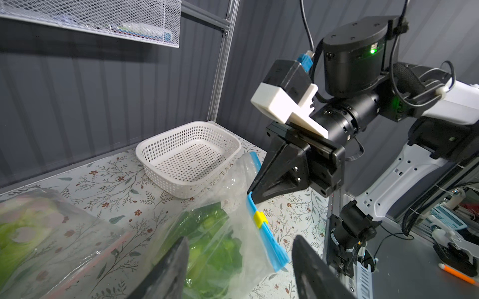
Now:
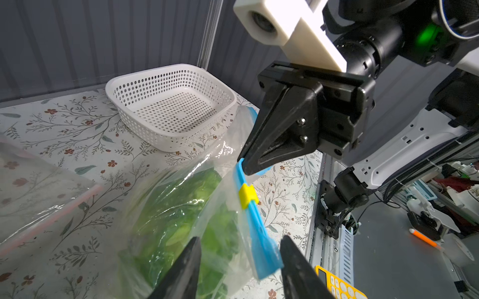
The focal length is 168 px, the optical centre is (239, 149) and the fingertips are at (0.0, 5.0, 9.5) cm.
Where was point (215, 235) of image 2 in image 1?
[221, 258]
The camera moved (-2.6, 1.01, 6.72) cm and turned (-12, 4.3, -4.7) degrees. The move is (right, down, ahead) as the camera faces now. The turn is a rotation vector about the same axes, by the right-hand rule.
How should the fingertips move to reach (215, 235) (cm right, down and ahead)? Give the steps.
Same point in image 1: (221, 258)
Lens distortion: small, but non-square pixels can throw off triangulation
Estimated depth: about 10.6 cm
Right of the camera: about -1.5 cm
Down from the camera: about 5.1 cm
From the fingertips = (right, down, depth) - fingertips = (-1.5, 5.1, 10.6) - (0.0, 5.0, 9.5) = (-1.5, 0.1, 1.1) cm
Between the fingers? maybe
